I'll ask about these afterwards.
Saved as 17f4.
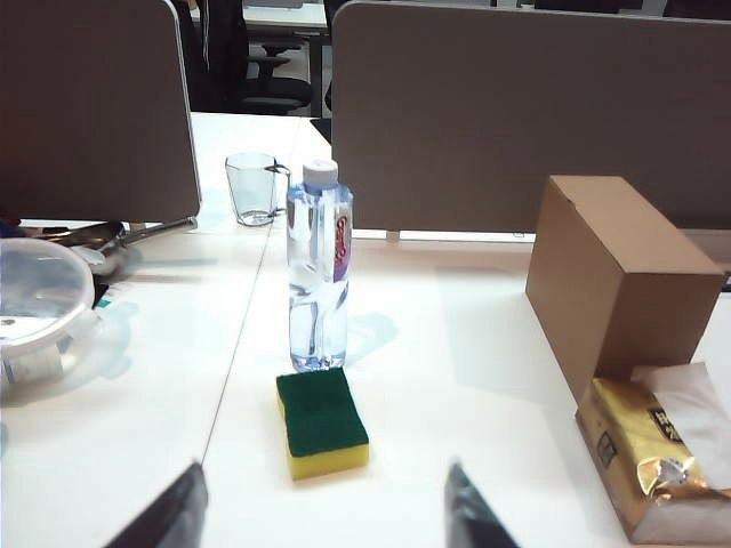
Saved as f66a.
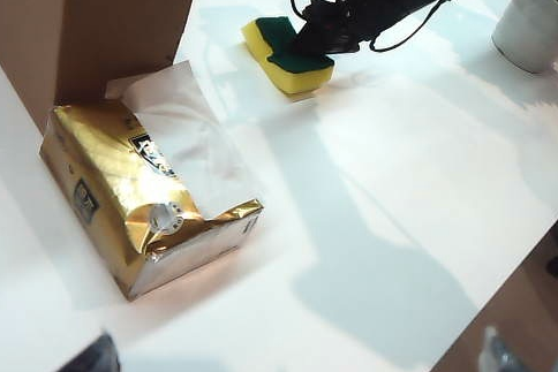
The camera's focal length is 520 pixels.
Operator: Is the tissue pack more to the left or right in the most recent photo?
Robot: left
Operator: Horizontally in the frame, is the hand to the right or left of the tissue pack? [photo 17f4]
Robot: left
